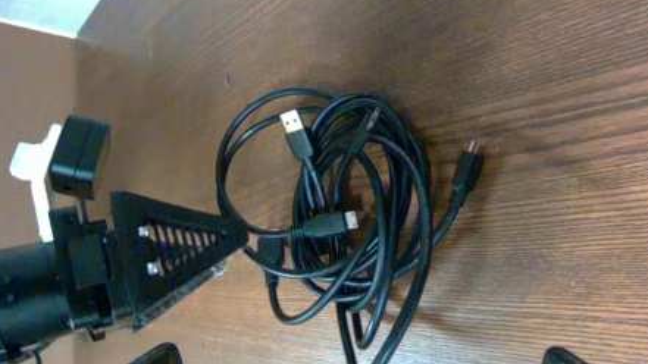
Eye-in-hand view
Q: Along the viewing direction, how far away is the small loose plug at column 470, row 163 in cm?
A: 24.1cm.
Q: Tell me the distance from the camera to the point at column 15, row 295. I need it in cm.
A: 25.1cm.
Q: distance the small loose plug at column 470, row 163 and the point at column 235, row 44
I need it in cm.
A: 29.6cm.
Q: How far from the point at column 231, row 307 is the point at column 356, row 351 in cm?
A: 16.7cm.
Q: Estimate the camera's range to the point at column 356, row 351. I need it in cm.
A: 30.6cm.
